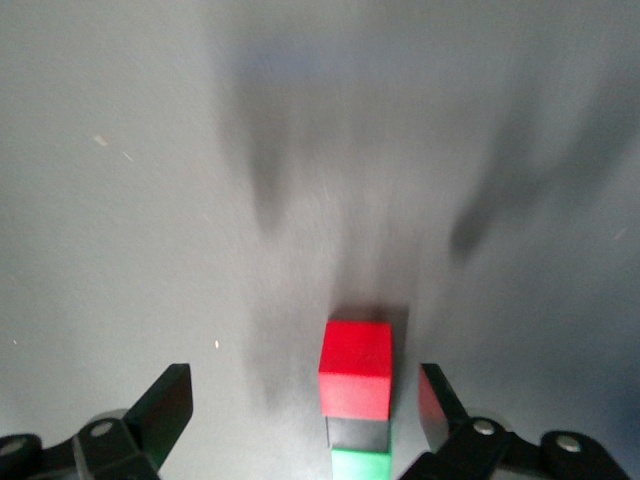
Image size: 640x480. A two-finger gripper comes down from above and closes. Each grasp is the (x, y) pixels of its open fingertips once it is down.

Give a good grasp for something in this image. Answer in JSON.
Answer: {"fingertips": [[304, 351], [409, 359]]}

